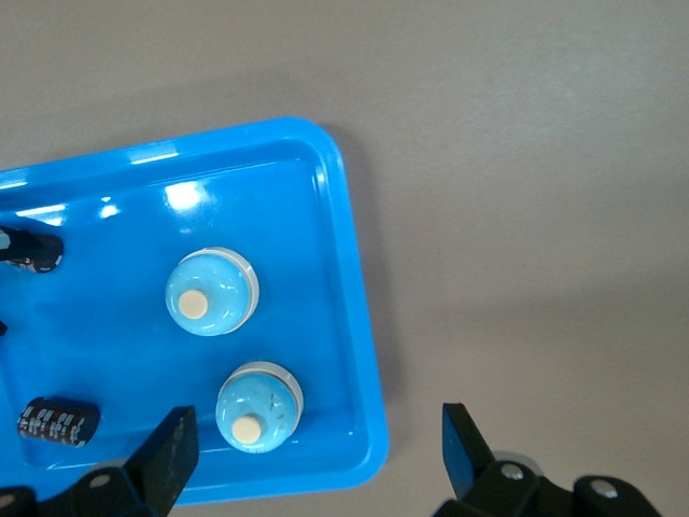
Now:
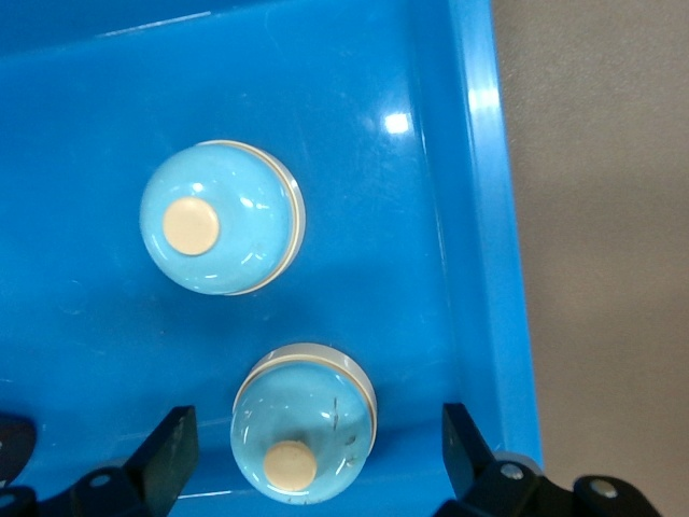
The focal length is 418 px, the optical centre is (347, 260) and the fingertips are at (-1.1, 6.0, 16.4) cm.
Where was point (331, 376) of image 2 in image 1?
[270, 380]
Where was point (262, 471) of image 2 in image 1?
[232, 433]
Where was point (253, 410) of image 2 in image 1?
[228, 400]
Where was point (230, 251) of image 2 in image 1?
[215, 314]
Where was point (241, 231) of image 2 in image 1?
[220, 302]
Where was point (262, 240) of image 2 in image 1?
[232, 305]
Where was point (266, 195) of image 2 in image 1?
[233, 280]
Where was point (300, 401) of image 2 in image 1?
[253, 395]
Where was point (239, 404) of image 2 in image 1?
[221, 396]
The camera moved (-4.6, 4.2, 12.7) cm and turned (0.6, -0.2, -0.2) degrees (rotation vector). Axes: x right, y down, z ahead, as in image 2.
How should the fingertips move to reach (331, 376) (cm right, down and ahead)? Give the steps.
Same point in image 1: (270, 380)
Lens distortion: small
With the camera's turn undone = (270, 380) rotated by (-0.6, 0.2, 0.2) degrees = (271, 384)
Disparity in x = 271 - 331 = -60 px
Pixels from centre = 271 - 347 = -76 px
Depth = (focal length · move right - pixels from centre · move ahead) / disparity = (418 · (-4.6) - (-76) · 12.7) / (-60) = (-1922.8 - (-965.2)) / (-60) = -957.6 / (-60) = 16.0 cm
Right of the camera = (x - centre x) · depth / focal length = (331 - 347) · 16.0 / 418 = -0.6 cm
Down from the camera = (y - centre y) · depth / focal length = (376 - 260) · 16.0 / 418 = 4.4 cm
Offset = (right, down, depth) - fingertips = (-0.6, 4.4, 16.0) - (-1.1, 6.0, 16.4) = (0.5, -1.6, -0.4) cm
Would the fingertips close on that exact spot? maybe
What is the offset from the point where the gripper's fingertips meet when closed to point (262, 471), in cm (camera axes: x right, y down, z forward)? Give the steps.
Same point in image 1: (232, 433)
Lens distortion: small
With the camera's turn undone = (232, 433) rotated by (-0.6, 0.2, 0.2) degrees = (232, 438)
Disparity in y = 438 - 471 = -33 px
Pixels from centre = 438 - 260 = 178 px
Depth = (focal length · move down - pixels from centre · move ahead) / disparity = (418 · 4.2 - 178 · 12.7) / (-33) = (1755.6 - 2260.6) / (-33) = -505 / (-33) = 15.3 cm
Right of the camera = (x - centre x) · depth / focal length = (262 - 347) · 15.3 / 418 = -3.1 cm
Down from the camera = (y - centre y) · depth / focal length = (471 - 260) · 15.3 / 418 = 7.7 cm
Offset = (right, down, depth) - fingertips = (-3.1, 7.7, 15.3) - (-1.1, 6.0, 16.4) = (-2.0, 1.7, -1.1) cm
Would the fingertips close on that exact spot? maybe
